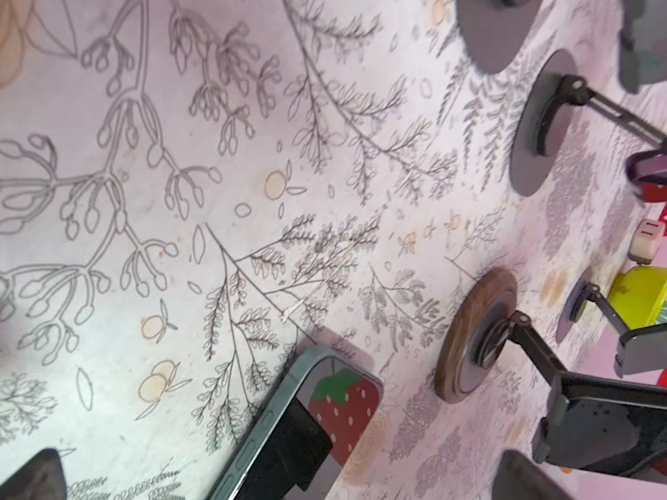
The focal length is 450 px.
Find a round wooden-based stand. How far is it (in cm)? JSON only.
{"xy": [464, 365], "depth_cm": 29.2}
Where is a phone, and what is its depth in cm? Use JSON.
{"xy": [320, 409], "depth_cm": 18.9}
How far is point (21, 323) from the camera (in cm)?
10.7
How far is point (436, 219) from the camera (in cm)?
22.8
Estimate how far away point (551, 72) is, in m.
0.26
